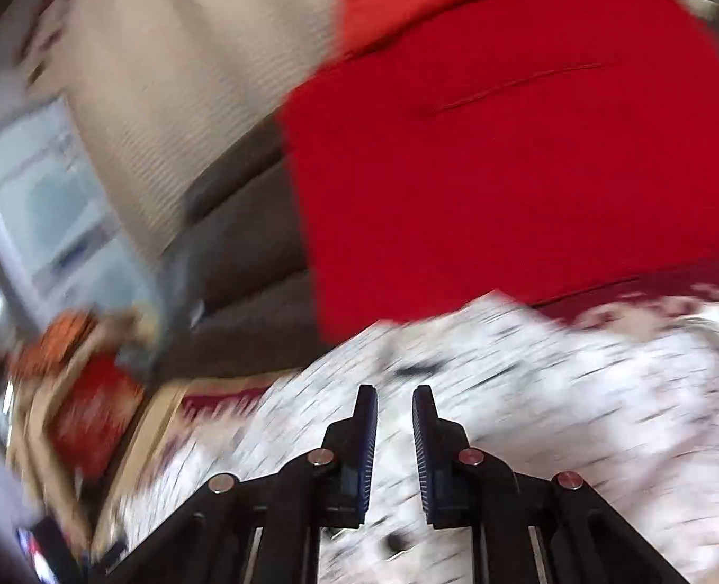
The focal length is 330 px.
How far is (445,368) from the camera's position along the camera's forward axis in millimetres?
351

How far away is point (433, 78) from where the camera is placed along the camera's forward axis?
0.463 m

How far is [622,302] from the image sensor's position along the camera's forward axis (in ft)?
0.896

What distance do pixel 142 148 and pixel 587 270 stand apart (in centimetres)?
129.0

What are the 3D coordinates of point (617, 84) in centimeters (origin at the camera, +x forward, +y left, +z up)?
(30.6, -38.2, 33.1)

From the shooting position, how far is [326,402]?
35.9 centimetres

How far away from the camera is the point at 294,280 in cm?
60.3

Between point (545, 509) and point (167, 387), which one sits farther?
point (167, 387)

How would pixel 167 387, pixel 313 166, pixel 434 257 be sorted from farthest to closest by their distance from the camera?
pixel 167 387, pixel 313 166, pixel 434 257

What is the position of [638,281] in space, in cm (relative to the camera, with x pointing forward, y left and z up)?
(30.0, -34.7, 1.9)

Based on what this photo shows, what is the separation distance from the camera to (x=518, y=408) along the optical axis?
0.774 ft

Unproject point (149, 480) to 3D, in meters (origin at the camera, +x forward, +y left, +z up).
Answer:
(0.492, 0.453, -0.379)

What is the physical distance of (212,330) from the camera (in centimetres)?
72.7

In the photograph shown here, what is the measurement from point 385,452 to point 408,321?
9.04 inches

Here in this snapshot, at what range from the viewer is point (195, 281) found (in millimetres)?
824

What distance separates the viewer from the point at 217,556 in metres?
0.045

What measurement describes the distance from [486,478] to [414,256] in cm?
43.1

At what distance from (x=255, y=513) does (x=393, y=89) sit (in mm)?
612

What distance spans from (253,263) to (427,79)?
0.500 m

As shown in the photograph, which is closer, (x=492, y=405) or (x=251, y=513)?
(x=251, y=513)

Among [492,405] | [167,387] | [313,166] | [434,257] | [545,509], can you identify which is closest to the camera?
[545,509]

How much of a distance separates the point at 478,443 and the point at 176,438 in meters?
0.639

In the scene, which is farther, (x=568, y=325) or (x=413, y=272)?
(x=413, y=272)
